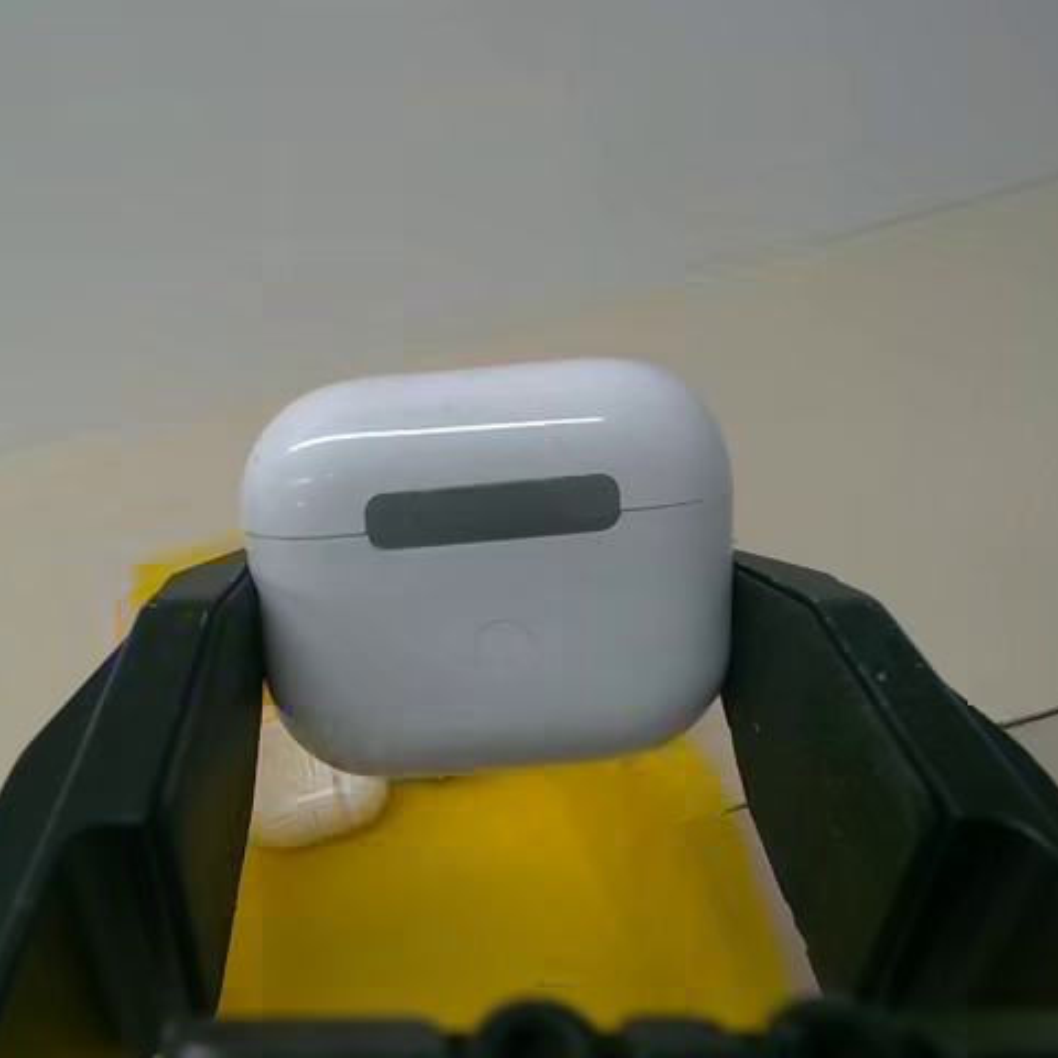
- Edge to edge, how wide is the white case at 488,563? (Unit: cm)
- 4.8 cm.
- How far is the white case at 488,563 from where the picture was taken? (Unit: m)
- 0.085 m.
